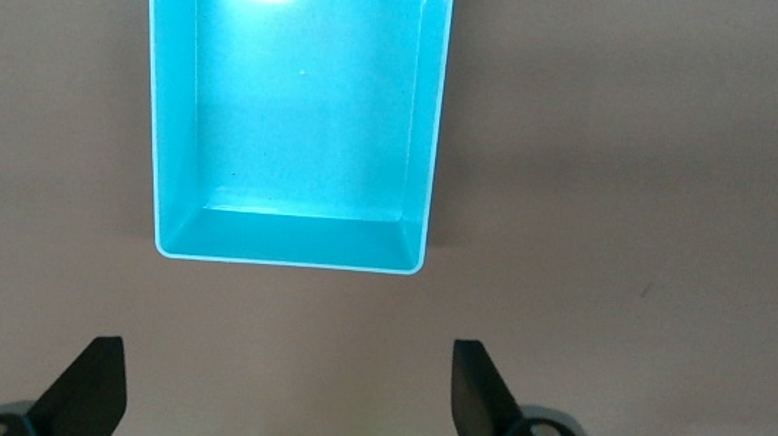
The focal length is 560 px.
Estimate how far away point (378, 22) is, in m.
0.539
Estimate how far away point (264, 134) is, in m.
0.573
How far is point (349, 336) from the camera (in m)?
0.632
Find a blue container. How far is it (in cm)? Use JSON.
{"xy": [303, 69], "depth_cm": 55.4}
